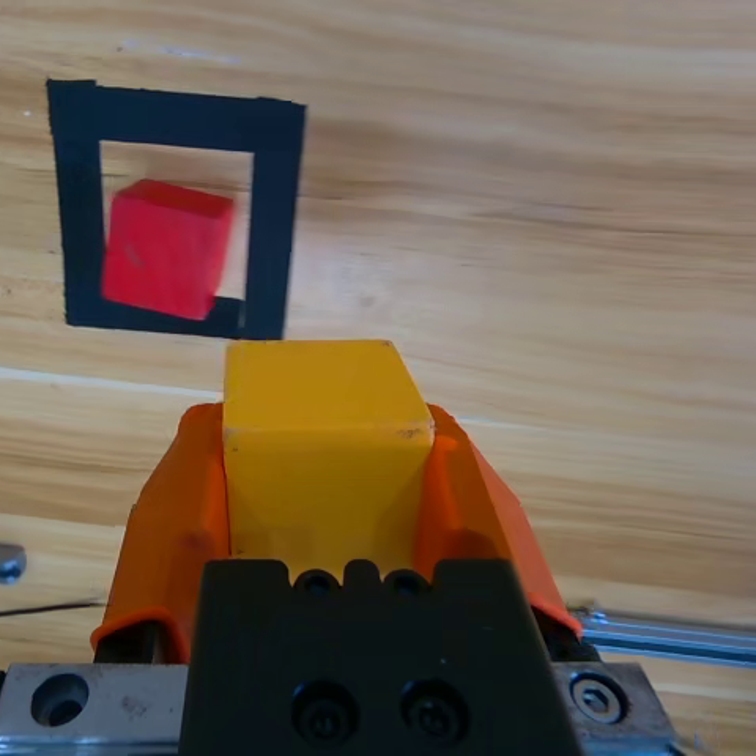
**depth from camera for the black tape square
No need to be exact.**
It's about 10 inches away.

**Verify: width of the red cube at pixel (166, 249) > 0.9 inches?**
Yes

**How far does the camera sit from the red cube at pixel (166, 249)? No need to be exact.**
That's 9 inches.

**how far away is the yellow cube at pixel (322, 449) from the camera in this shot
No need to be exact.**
It's about 5 inches away.

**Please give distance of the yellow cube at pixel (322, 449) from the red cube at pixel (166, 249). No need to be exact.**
5 inches or so.

